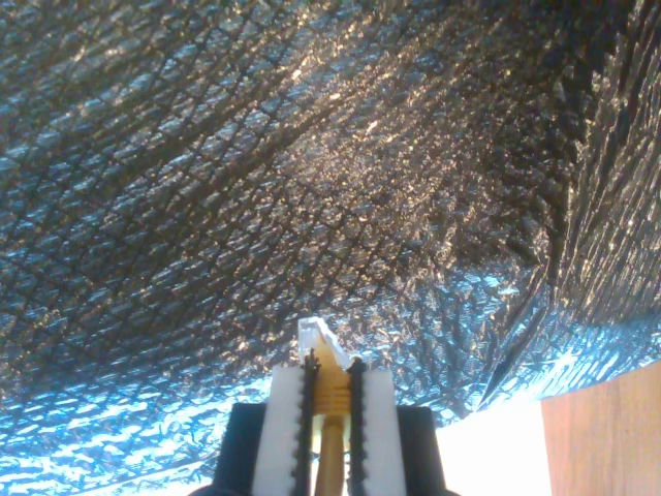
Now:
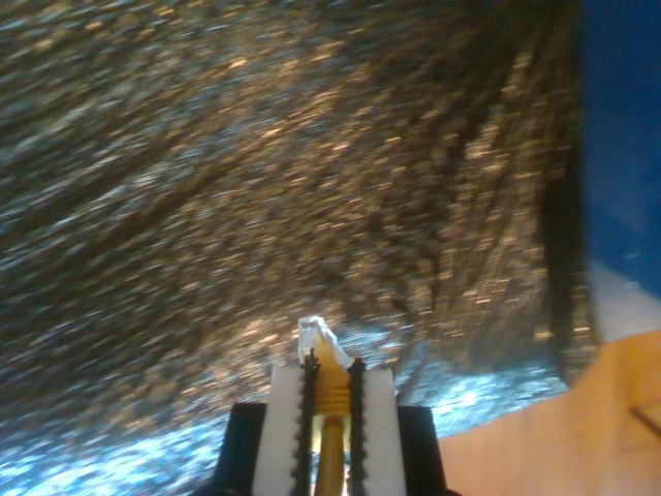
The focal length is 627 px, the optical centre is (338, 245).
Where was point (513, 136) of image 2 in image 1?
[639, 65]
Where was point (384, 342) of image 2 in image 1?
[501, 288]
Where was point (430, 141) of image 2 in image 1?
[547, 72]
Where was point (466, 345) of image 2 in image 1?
[591, 293]
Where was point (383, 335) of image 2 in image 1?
[499, 280]
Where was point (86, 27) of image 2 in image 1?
out of view
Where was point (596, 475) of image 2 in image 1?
out of view
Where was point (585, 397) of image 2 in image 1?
out of view
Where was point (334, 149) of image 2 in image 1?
[444, 85]
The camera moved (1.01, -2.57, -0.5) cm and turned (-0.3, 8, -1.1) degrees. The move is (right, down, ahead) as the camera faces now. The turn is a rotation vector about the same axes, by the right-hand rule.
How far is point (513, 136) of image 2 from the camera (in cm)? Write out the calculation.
In image 1: (639, 65)
Lens distortion: small
With the camera's turn undone = (639, 65) rotated by (0.3, -8, 1.1) degrees = (541, 76)
Shift in y = 76 - 136 = -60 px
Pixels from centre = 76 - 245 = -169 px
Depth = (focal length * move down - pixels from centre * move ahead) / shift = (627 * (-2.57) - (-169) * (-0.5)) / (-60) = (-1611.39 - 84.5) / (-60) = -1695.89 / (-60) = 28.3 cm
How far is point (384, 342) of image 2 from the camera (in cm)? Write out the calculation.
In image 1: (501, 288)
Lens distortion: small
With the camera's turn undone = (501, 288) rotated by (0.3, -8, 1.1) degrees = (409, 286)
Shift in y = 286 - 342 = -56 px
Pixels from centre = 286 - 245 = 41 px
Depth = (focal length * move down - pixels from centre * move ahead) / shift = (627 * (-2.57) - 41 * (-0.5)) / (-56) = (-1611.39 - (-20.5)) / (-56) = -1590.89 / (-56) = 28.4 cm
